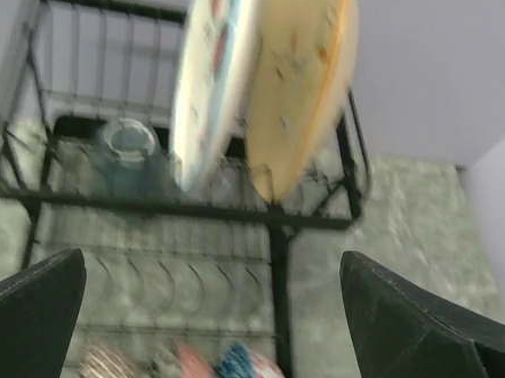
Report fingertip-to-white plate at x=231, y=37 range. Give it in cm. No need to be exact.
14 centimeters
